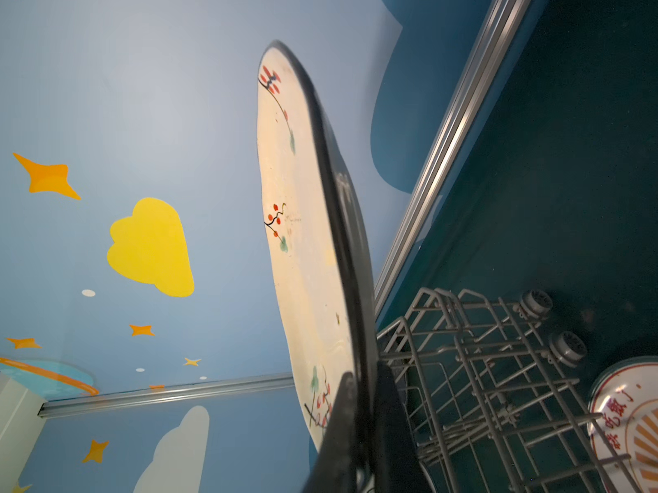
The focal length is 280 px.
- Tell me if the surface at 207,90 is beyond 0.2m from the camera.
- Yes.
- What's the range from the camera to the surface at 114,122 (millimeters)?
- 383mm from the camera.
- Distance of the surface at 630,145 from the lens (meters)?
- Depth: 0.234m.
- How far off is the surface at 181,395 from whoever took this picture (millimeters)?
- The depth is 967mm.
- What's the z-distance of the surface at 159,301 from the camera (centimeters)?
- I'd say 65.0cm.
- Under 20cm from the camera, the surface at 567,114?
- No.
